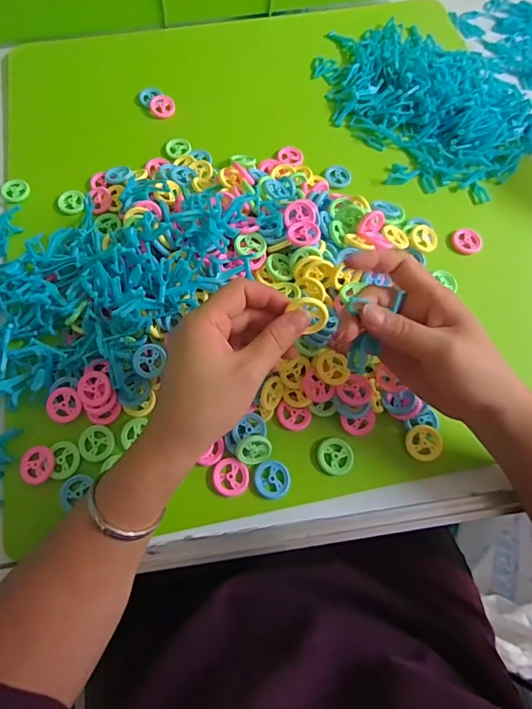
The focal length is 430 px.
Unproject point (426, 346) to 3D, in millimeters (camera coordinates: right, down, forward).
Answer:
(103, -8, 293)

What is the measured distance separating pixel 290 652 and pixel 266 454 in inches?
5.32

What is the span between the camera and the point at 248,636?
1.169 ft

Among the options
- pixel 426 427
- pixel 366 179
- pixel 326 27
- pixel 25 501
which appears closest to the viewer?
pixel 25 501

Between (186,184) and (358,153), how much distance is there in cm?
20.8

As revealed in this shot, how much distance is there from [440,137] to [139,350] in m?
0.41

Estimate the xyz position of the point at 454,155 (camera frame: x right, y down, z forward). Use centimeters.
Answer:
(20.8, -22.5, 47.3)

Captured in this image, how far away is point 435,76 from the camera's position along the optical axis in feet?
1.59

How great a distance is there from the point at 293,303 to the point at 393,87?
0.36 meters

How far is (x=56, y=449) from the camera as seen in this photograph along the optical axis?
0.36 meters

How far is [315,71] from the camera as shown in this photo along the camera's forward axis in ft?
1.67

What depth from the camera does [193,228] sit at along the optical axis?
0.37 m

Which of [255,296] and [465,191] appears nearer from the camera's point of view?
[255,296]

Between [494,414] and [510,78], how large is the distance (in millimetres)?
464

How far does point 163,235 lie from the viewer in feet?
1.23

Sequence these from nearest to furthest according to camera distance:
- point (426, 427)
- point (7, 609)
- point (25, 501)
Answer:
point (7, 609) → point (25, 501) → point (426, 427)

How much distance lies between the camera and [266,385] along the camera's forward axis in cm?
37.1

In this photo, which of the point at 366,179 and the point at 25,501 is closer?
the point at 25,501

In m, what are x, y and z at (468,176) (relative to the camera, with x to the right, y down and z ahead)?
(0.223, -0.202, 0.478)

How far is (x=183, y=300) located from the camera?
37.0 cm

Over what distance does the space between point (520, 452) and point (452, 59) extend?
1.528ft

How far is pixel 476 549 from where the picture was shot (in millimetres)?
782

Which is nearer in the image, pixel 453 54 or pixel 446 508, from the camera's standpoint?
pixel 446 508
